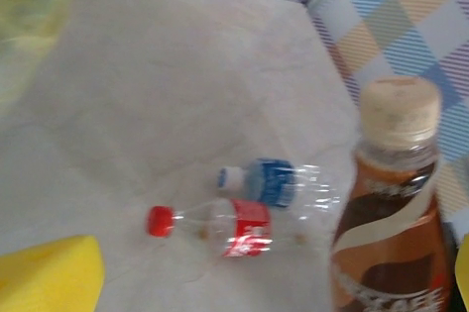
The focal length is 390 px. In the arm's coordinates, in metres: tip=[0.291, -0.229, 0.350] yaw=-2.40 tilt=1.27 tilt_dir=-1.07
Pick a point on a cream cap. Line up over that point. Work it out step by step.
Cream cap: pixel (399, 106)
Spot straight below the gripper: below the picture
Offset right in the picture ≈ 0.048 m
Offset up in the picture ≈ 0.063 m
Picture right, in the arm's axes = (cos(yaw), sin(yaw)) = (cos(-2.40), sin(-2.40)) = (-0.737, -0.675)
Picture up, in the arm's axes = (-sin(yaw), cos(yaw)) = (0.675, -0.737)
Move = offset right * picture right + offset up * picture up = 0.048 * (-0.737, -0.675) + 0.063 * (0.675, -0.737) = (0.007, -0.079) m
New position = tip + move = (0.291, -0.229) + (0.007, -0.079) = (0.298, -0.308) m
Length of the move = sqrt(0.007^2 + (-0.079)^2) = 0.079 m
Lined up before the move (within 0.02 m)? 0.079 >= 0.02, so no
